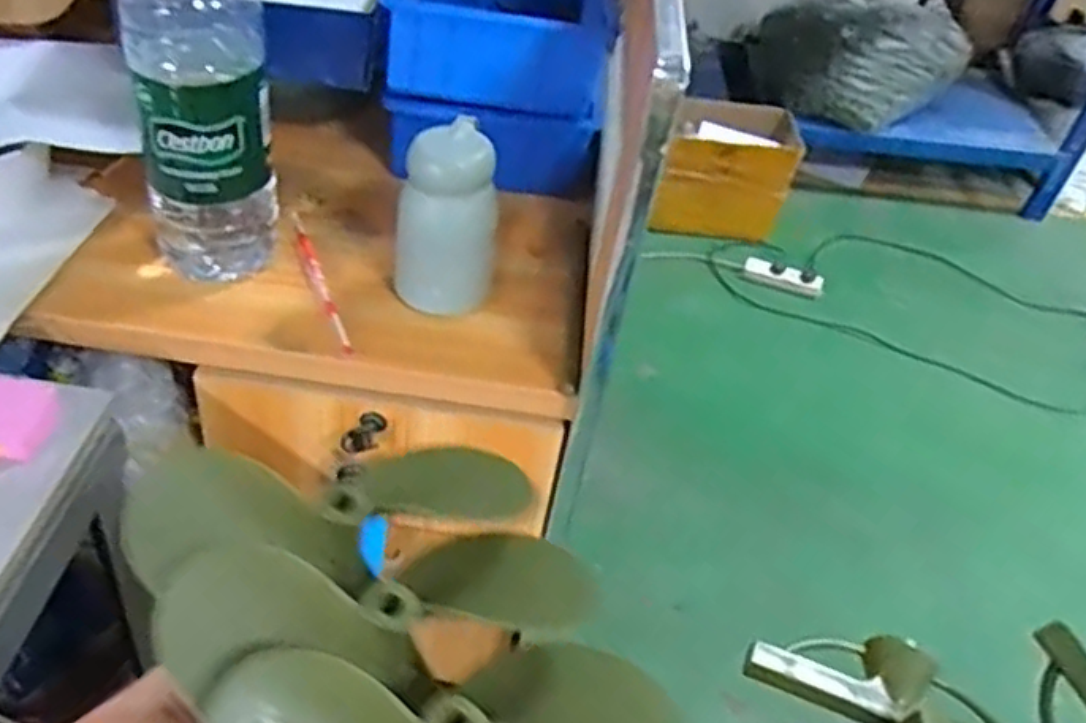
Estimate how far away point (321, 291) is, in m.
0.761
